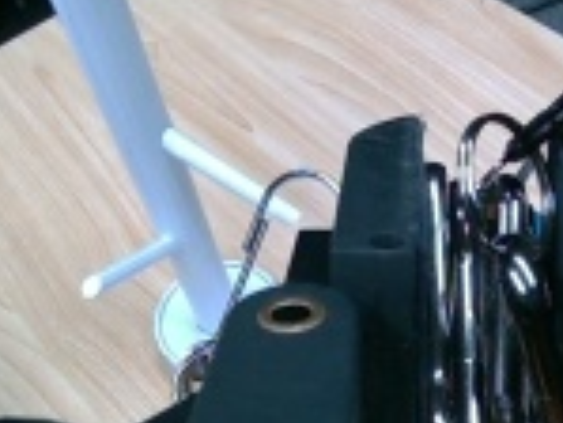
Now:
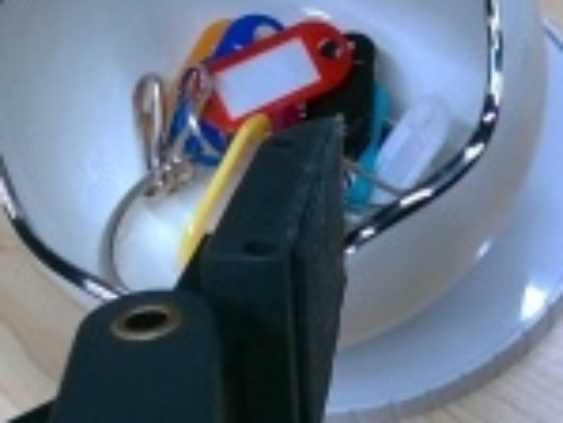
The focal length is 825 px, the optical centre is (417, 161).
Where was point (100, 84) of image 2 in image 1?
out of view
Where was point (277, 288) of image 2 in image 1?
on the gripper
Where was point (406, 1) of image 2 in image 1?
hidden
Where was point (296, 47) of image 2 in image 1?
out of view
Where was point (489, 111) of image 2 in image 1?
out of view
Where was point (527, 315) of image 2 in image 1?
out of view
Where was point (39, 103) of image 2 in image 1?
out of view
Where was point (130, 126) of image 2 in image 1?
out of view
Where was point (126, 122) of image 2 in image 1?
out of view
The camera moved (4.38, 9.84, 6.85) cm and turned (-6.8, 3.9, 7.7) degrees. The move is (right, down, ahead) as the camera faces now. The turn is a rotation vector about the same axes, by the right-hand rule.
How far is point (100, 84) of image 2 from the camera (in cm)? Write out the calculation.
In image 1: out of view, so can't triangulate
Depth ≈ 23.2 cm
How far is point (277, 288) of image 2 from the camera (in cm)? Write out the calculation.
In image 1: it moves with the camera, so can't triangulate
Depth ≈ 7.6 cm
